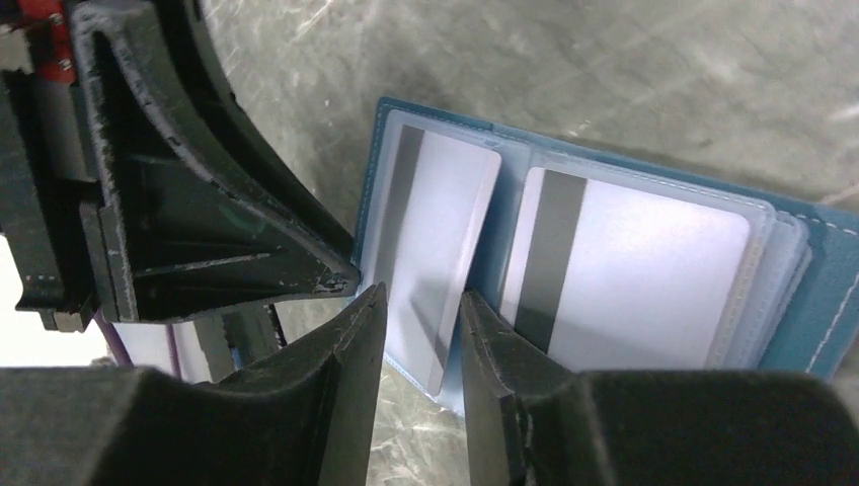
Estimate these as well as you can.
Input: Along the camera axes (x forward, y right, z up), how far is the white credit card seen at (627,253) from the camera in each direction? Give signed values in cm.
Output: (10.4, 4.5, -0.3)
